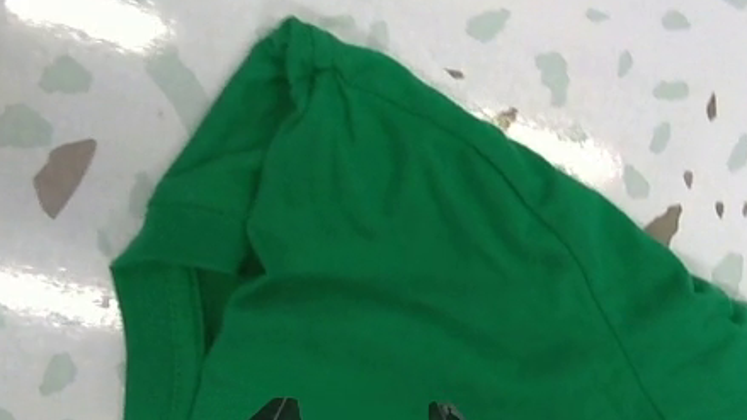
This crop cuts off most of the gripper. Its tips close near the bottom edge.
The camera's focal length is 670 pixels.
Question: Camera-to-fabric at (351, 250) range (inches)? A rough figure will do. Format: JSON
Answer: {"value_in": 9}

